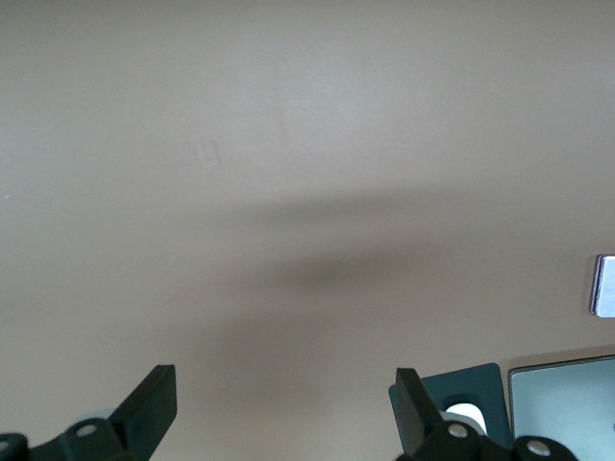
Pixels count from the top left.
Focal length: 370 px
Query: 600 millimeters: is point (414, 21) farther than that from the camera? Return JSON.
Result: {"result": false}
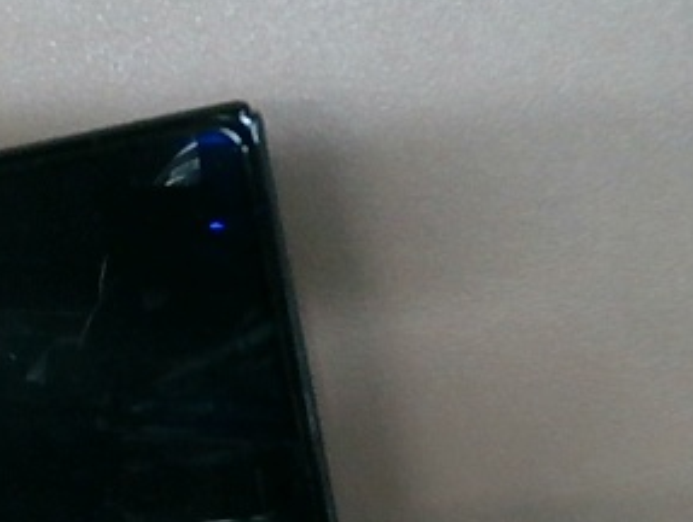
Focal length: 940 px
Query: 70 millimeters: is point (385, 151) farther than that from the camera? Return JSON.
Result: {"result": true}
